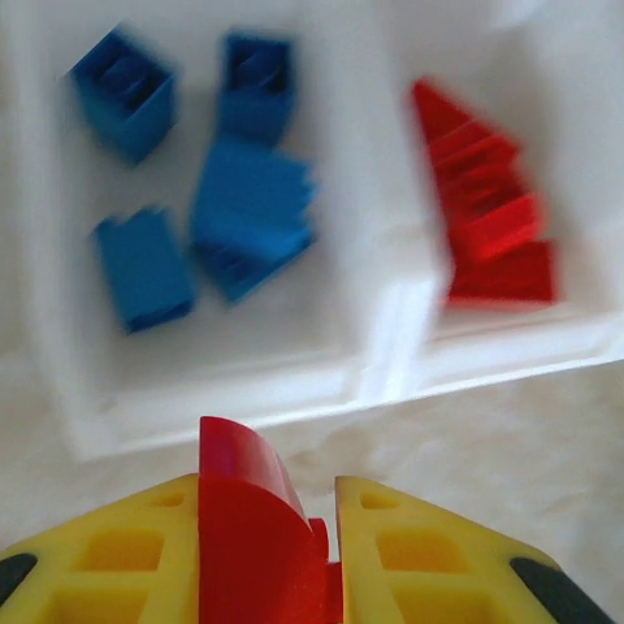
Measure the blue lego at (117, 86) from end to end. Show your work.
Physical size: about 4.6 cm
Endpoints: (86, 55), (165, 134)
Size in the image = sqrt((165 - 86)^2 + (134 - 55)^2) = 112 px
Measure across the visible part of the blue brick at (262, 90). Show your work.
Physical size: about 3.1 cm
Endpoints: (221, 86), (294, 93)
Size in the image = sqrt((294 - 221)^2 + (93 - 86)^2) = 73 px
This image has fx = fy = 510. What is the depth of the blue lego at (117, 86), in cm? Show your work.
Distance = focal length * physical size / size in the image = 510 * 4.6 / 112 = 20.9 cm
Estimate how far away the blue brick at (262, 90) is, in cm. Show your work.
Distance = focal length * physical size / size in the image = 510 * 3.1 / 73 = 21.7 cm
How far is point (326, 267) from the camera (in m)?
0.231
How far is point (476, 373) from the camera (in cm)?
21.4
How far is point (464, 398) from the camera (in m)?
0.249
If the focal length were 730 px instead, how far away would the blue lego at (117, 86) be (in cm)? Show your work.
Distance = focal length * physical size / size in the image = 730 * 4.6 / 112 = 30.0 cm
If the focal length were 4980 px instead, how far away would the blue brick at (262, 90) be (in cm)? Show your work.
Distance = focal length * physical size / size in the image = 4980 * 3.1 / 73 = 211.5 cm
